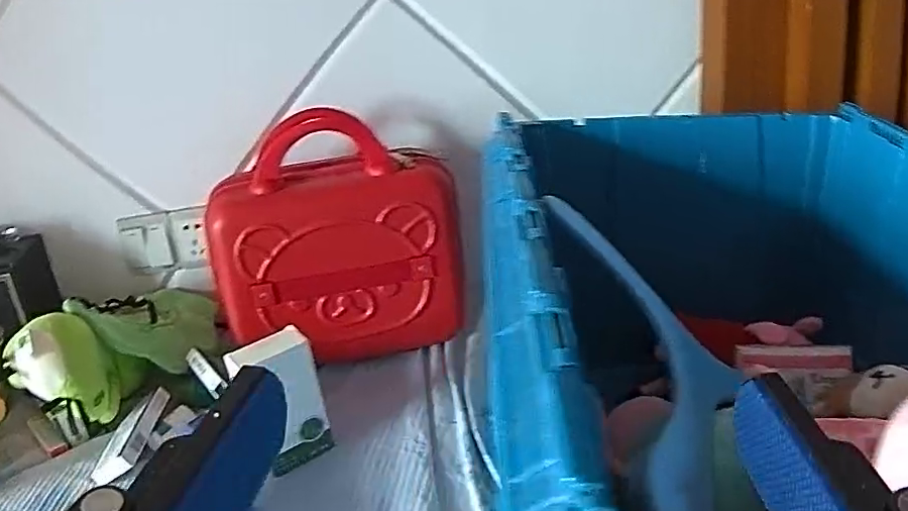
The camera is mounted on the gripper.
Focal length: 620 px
**19 cm of clearance, enough for the red toy suitcase?**
no

**If you stretched a string from the red toy suitcase at (346, 247) straight to the blue crate at (750, 216), how long would it be (centimeters)? A rough figure will do. Use a full sentence.**
A string stretched from the red toy suitcase at (346, 247) to the blue crate at (750, 216) would measure 44 cm.

